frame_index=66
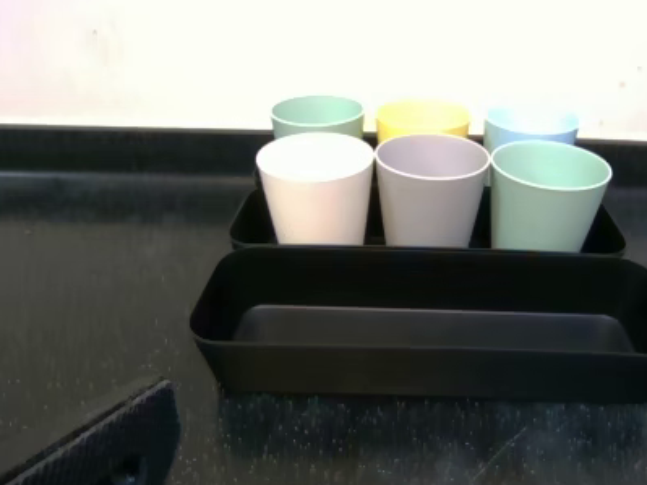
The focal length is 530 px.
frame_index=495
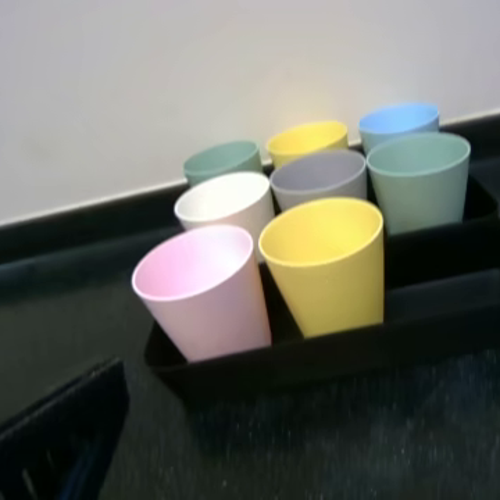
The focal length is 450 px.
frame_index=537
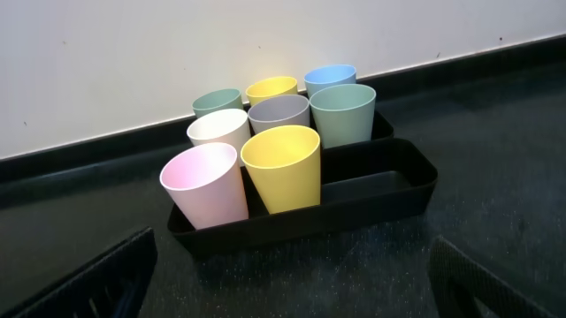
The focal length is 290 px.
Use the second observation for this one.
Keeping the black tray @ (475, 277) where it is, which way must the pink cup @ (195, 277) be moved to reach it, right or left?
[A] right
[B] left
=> A
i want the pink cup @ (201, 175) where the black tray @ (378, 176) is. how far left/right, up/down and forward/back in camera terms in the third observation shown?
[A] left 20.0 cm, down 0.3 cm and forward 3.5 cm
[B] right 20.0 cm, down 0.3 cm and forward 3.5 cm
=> B
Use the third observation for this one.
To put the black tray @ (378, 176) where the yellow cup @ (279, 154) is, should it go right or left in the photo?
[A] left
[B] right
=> A
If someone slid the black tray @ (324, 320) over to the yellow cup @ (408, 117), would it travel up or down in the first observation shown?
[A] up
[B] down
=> A
